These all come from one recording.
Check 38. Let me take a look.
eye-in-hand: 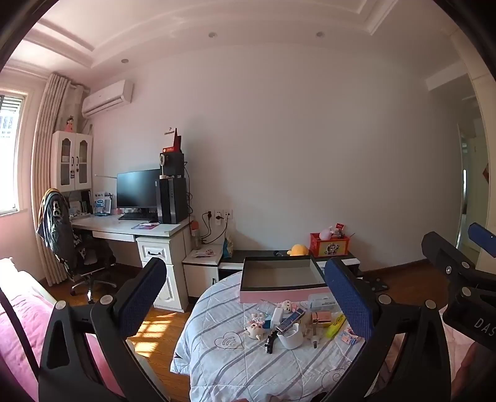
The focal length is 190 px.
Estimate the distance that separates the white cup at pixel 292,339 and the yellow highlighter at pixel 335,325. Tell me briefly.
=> It comes to 14 cm.
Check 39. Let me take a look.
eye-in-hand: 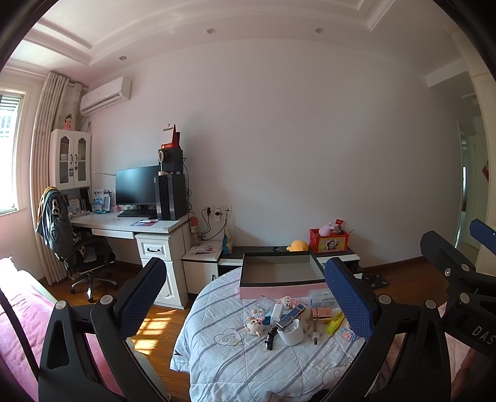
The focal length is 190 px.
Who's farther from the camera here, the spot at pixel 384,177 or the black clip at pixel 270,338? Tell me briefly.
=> Looks like the spot at pixel 384,177.
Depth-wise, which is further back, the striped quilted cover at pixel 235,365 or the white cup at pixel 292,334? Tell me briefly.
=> My answer is the white cup.
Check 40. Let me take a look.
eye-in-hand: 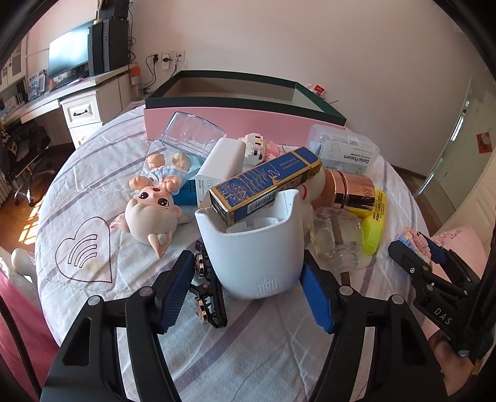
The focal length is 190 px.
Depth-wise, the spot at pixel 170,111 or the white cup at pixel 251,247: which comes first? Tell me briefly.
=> The nearer one is the white cup at pixel 251,247.
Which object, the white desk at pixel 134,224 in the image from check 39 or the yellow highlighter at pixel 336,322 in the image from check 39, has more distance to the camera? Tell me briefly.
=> That would be the white desk.
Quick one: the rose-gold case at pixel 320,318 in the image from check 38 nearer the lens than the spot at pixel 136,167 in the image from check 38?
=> Yes
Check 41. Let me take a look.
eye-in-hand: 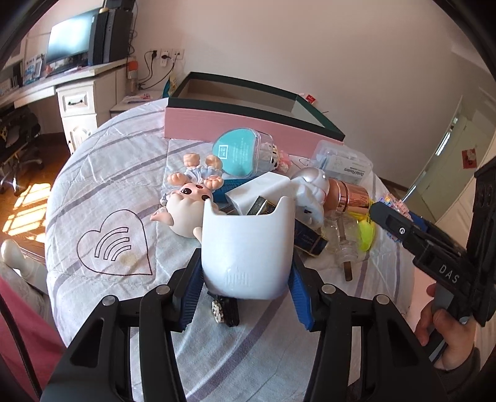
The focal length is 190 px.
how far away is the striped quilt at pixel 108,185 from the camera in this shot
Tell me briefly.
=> Roughly 16 cm.
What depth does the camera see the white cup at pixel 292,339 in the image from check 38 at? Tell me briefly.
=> Approximately 34 cm.
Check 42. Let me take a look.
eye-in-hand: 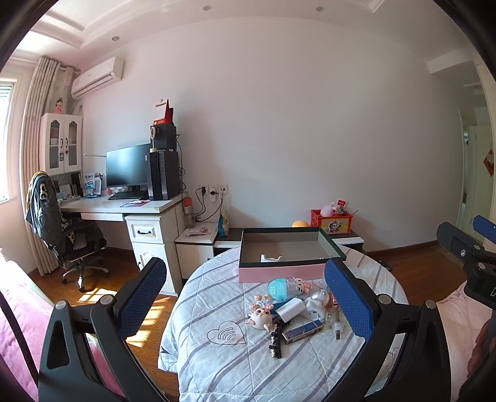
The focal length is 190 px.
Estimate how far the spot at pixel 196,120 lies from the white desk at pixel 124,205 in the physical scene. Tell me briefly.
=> Close to 94 cm.
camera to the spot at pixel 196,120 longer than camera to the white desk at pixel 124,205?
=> Yes
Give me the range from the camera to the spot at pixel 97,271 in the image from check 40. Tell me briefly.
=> Looks like 10 cm.
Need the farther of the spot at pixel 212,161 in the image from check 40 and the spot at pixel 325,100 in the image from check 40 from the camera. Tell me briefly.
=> Farther: the spot at pixel 325,100 in the image from check 40
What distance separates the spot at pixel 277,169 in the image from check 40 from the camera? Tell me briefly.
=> Around 11 cm.
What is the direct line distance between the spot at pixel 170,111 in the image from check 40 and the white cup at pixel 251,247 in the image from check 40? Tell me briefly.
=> Best guess: 20 cm.
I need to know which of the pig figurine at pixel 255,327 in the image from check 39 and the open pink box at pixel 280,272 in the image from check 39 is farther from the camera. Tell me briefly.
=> The open pink box is deeper.
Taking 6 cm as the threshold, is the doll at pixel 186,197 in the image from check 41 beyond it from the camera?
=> Yes
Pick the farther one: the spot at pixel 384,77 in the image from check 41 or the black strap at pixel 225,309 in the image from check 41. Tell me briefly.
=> The spot at pixel 384,77 in the image from check 41, it's more distant.
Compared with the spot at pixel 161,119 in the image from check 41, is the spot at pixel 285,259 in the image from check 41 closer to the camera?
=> Yes
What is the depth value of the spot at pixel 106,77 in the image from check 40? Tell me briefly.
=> 66 cm from the camera.
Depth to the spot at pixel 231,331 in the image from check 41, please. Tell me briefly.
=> Roughly 10 cm from the viewpoint.
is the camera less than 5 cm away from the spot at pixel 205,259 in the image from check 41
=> No
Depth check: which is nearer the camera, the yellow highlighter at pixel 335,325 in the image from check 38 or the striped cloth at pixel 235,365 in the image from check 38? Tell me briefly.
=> The nearer one is the striped cloth.
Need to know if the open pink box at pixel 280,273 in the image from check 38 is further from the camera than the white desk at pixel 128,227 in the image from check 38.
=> No
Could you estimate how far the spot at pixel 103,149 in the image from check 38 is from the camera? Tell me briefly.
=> Maybe 182 cm.
